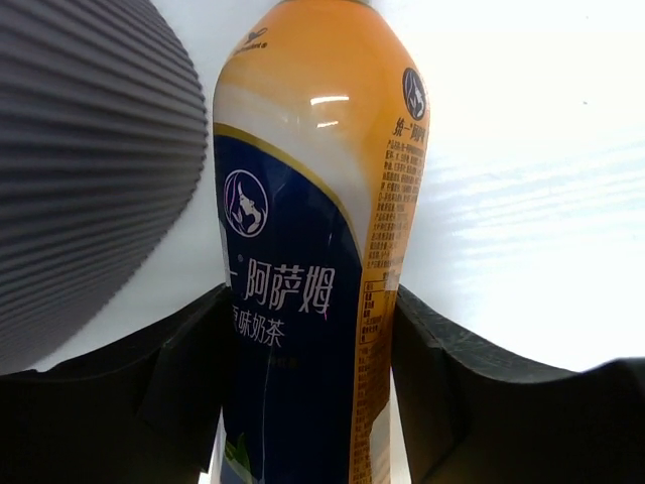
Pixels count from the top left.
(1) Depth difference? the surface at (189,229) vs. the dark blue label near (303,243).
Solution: about 7.3 cm
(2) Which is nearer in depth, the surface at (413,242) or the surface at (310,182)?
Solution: the surface at (310,182)
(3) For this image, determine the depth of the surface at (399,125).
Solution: about 9.6 cm
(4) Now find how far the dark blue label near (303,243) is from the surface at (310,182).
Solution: about 1.5 cm
